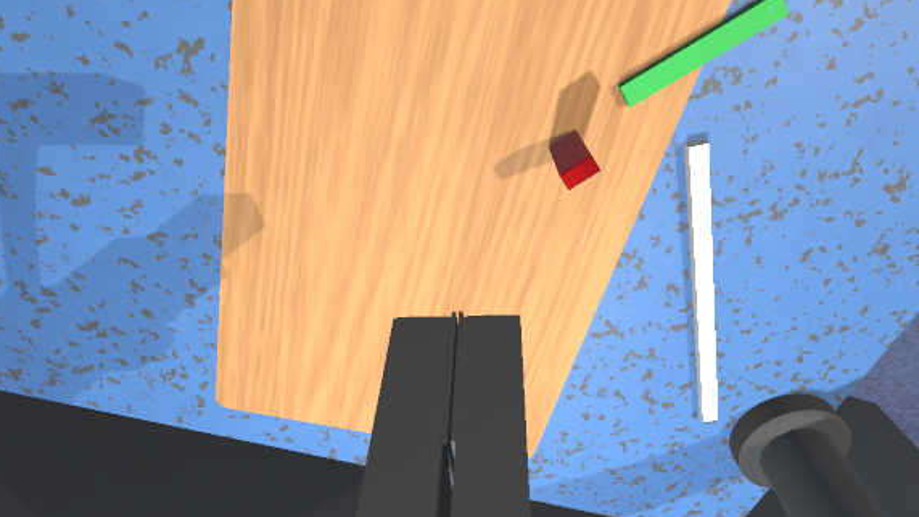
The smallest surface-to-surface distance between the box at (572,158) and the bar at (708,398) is 62 millimetres.
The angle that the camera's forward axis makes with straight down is 29°.
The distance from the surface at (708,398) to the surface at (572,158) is 241 millimetres.
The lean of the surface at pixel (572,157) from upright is 1°.
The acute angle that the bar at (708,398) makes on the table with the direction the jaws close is 79°.
